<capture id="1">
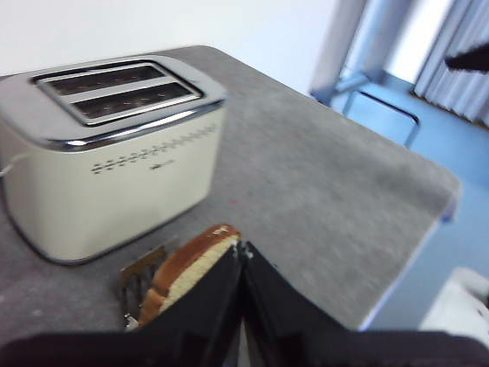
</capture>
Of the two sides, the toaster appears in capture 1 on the left.
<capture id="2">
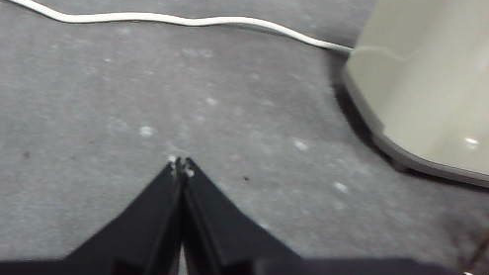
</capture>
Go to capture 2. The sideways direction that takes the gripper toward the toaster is right.
